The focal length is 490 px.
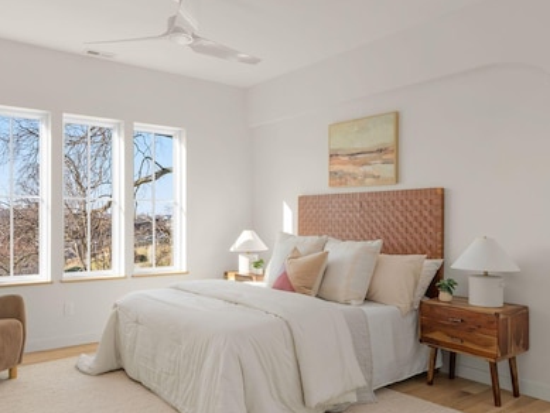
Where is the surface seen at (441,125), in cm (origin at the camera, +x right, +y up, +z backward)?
(134, 65, -413)

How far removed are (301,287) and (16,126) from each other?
303 centimetres

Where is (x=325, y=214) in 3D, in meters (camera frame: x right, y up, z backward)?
(0.50, -0.08, -5.00)

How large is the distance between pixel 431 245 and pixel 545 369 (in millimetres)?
1154

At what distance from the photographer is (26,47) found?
435 centimetres

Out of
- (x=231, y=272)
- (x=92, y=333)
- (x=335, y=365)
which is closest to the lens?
(x=335, y=365)

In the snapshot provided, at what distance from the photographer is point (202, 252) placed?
18.3 feet

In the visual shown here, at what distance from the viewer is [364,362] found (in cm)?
338

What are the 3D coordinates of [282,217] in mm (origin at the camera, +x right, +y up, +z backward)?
(71, -123, -5599)

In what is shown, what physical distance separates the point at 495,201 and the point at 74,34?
365cm

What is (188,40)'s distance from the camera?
3304 mm

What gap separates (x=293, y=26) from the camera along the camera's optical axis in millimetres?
4062

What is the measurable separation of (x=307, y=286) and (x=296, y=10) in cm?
209

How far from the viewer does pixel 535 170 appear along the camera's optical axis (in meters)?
3.58

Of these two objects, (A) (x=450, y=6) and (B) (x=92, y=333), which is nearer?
(A) (x=450, y=6)

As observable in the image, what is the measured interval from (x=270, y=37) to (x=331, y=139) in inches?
47.3

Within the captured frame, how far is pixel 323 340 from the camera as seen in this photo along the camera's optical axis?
3.08 metres

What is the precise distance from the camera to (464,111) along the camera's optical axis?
3.99 metres

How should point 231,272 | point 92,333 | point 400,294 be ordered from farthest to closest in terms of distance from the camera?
point 231,272, point 92,333, point 400,294

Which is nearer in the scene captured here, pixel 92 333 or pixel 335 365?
pixel 335 365

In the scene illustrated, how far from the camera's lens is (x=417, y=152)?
169 inches

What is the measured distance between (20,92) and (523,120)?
412cm

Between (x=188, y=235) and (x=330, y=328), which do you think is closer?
(x=330, y=328)
